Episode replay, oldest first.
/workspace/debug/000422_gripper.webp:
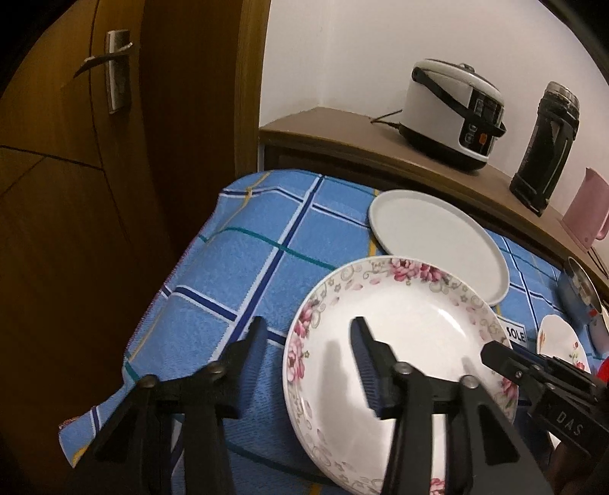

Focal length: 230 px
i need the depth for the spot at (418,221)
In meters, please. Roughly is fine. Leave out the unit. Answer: 0.26
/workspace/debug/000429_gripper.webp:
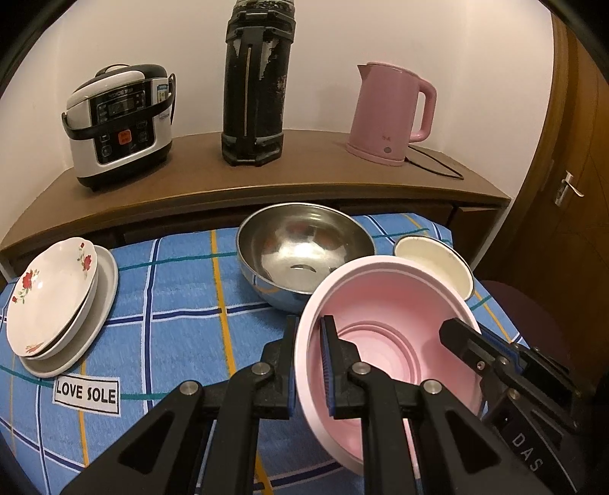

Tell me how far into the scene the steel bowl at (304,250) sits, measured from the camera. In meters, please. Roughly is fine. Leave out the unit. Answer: 0.25
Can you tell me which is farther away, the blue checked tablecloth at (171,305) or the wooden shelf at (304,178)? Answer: wooden shelf
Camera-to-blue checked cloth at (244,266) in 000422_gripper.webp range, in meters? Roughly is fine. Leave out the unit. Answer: 0.18
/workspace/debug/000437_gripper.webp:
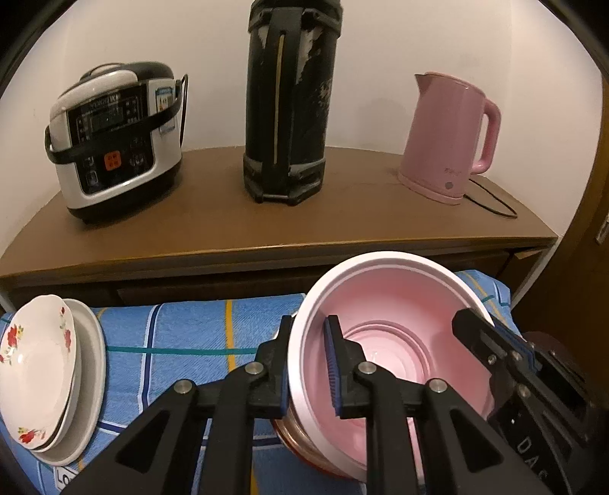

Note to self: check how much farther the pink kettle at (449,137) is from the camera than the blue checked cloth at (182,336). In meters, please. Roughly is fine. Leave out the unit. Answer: 0.11
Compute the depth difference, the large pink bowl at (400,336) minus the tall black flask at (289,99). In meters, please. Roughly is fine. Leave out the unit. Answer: -0.05
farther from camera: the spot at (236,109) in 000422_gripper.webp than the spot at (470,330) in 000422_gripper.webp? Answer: Yes.
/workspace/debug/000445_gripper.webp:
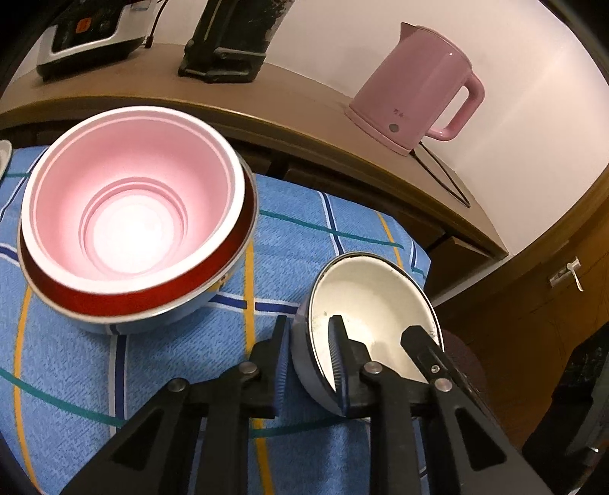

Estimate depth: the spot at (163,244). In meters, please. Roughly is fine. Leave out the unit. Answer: 0.12
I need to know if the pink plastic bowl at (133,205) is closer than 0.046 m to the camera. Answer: No.
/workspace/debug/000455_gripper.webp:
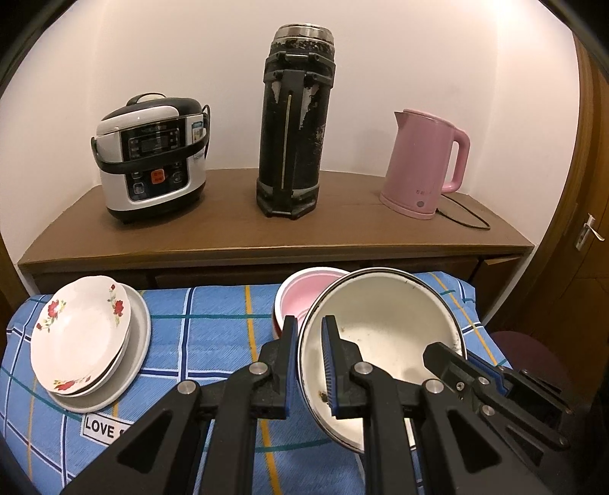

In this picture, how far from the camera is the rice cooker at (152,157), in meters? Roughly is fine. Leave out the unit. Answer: 0.26
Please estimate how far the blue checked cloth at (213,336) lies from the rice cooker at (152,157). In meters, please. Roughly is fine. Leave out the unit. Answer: 0.26
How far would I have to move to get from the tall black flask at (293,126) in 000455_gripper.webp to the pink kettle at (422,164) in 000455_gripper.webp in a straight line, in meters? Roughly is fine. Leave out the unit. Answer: 0.29
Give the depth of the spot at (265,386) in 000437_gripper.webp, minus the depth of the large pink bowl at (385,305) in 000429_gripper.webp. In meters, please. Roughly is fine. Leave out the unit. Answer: -0.07
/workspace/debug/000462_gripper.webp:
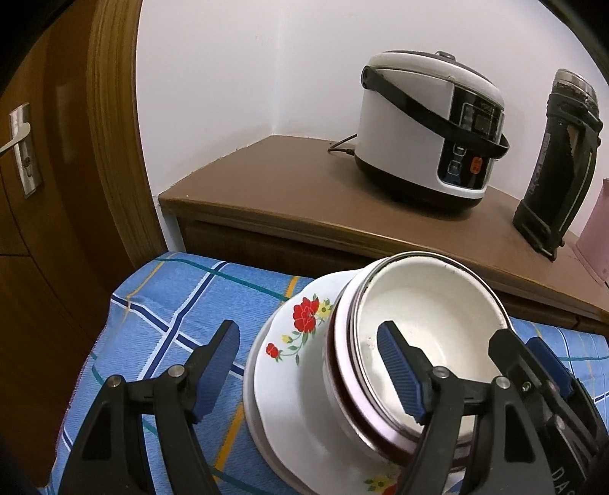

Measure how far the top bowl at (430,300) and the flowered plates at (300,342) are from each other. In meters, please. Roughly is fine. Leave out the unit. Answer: 0.09
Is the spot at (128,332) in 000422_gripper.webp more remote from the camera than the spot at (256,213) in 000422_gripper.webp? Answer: Yes.
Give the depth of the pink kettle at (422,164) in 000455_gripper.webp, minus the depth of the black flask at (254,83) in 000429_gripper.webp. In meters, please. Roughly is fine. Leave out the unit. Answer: 0.15
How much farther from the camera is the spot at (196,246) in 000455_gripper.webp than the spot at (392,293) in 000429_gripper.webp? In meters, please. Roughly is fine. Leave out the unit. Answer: 0.16
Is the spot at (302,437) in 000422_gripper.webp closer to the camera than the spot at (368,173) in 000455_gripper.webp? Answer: Yes.
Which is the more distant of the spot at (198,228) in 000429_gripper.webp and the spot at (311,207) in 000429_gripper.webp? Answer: spot at (198,228) in 000429_gripper.webp
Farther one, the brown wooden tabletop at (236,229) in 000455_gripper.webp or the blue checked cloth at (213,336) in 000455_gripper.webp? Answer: brown wooden tabletop
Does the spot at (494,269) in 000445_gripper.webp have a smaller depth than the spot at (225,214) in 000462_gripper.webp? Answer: No.
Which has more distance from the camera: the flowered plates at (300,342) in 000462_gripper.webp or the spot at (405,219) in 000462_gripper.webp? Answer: spot at (405,219) in 000462_gripper.webp
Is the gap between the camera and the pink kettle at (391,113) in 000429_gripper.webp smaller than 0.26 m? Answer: No.
